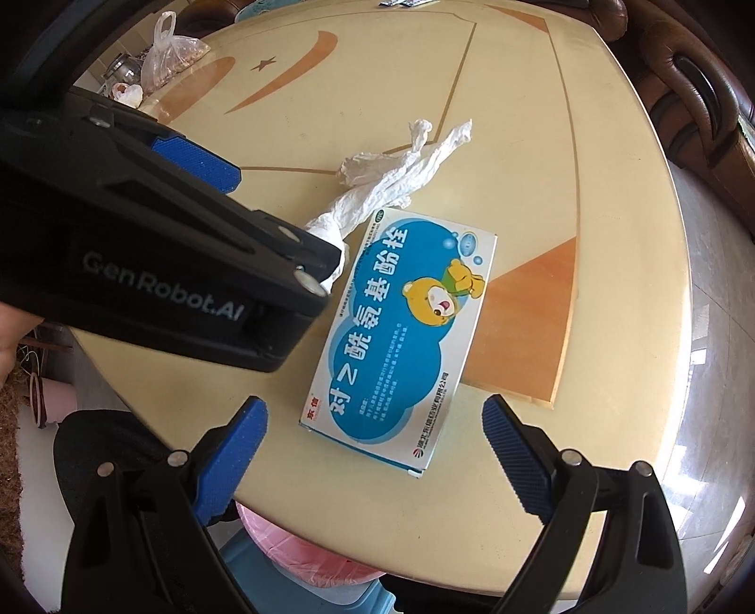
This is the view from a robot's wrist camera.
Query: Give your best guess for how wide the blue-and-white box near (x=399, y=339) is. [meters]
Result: Roughly 0.058m.
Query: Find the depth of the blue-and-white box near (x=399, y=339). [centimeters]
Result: It's 11.9cm away.
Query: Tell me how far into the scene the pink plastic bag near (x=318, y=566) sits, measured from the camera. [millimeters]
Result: That's 305mm.
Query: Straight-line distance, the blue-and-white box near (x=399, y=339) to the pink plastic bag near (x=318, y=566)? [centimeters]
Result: 41.0cm
